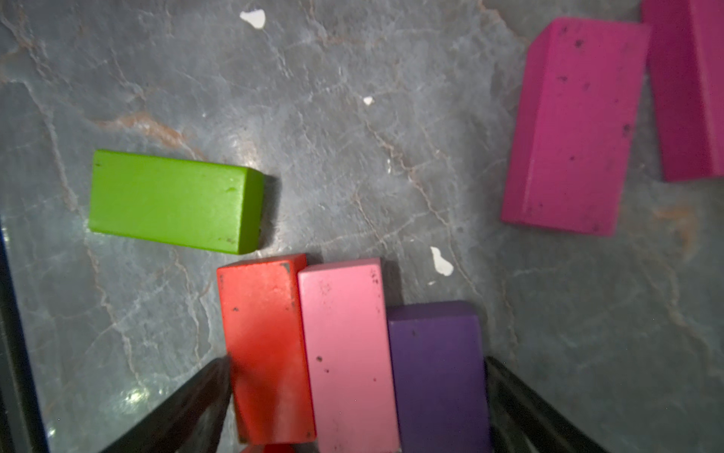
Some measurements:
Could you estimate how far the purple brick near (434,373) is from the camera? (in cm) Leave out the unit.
8.4
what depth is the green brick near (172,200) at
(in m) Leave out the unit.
0.091
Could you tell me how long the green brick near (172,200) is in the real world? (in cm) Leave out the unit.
6.2
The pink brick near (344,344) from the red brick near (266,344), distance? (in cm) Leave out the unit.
2.7
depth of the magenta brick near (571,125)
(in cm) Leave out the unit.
7.9
